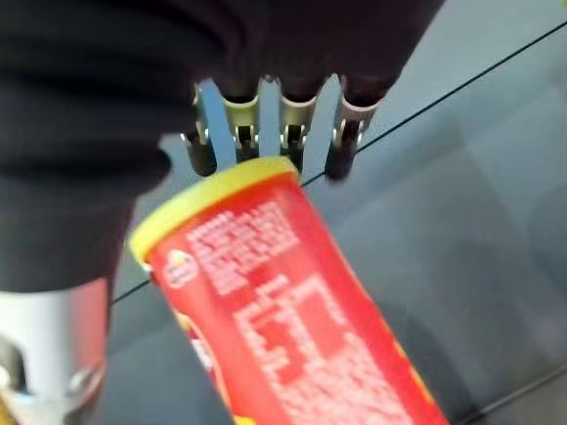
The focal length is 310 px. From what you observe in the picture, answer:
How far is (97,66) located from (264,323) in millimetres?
64

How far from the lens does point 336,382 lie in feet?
0.26

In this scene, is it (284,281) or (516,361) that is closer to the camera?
(284,281)

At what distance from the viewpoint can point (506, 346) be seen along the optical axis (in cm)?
22.4

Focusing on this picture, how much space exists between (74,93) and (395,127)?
24.9cm

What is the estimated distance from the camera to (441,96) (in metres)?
0.25

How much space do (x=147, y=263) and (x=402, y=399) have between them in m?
0.08

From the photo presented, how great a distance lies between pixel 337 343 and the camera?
0.08 metres

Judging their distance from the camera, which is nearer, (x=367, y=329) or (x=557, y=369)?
(x=367, y=329)

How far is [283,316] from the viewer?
0.08 metres

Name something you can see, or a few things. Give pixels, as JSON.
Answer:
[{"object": "red can", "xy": [290, 322]}]

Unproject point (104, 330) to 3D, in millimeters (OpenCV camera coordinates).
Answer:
(-43, 29, 71)

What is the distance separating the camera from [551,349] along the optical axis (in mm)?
220

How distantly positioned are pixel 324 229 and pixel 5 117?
2.97 inches

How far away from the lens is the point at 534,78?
0.25 metres

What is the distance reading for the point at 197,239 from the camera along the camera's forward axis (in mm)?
79

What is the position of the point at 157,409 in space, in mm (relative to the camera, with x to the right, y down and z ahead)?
(-99, 156, 231)

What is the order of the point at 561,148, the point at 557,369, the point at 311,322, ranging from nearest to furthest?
1. the point at 311,322
2. the point at 557,369
3. the point at 561,148
